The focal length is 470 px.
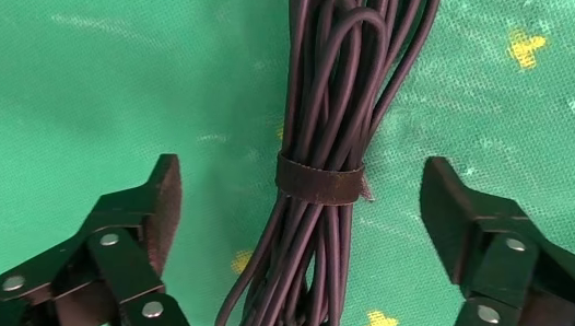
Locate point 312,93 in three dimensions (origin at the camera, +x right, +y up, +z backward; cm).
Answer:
(0.7, 2.2, -14.4)

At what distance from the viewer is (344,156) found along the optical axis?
151 mm

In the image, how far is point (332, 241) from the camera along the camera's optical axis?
0.161m

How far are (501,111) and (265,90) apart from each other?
85 mm

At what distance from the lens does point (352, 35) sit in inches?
5.39

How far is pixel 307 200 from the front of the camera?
149mm

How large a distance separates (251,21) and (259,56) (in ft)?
0.042

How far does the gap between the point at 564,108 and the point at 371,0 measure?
0.080 metres

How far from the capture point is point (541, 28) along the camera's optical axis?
6.14 inches

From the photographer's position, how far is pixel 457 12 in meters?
0.157

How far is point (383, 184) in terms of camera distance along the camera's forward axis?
188mm

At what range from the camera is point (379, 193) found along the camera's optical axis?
18.9cm

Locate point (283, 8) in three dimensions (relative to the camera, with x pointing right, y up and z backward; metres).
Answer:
(-0.002, 0.054, -0.161)

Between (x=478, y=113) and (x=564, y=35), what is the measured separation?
1.38 inches
